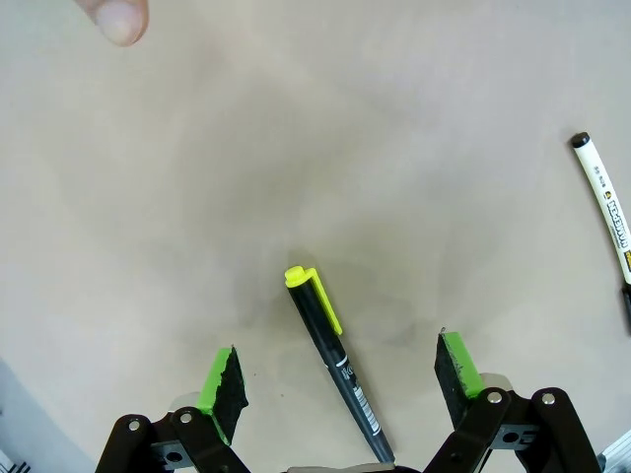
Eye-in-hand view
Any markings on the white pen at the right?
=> Yes, it has dark printed lettering along its white barrel.
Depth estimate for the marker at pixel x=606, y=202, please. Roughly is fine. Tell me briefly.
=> Approximately 129 millimeters.
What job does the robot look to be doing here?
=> It looks like it's lining up to pick up the black pen with the yellow cap.
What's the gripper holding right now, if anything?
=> Nothing, the jaws are open
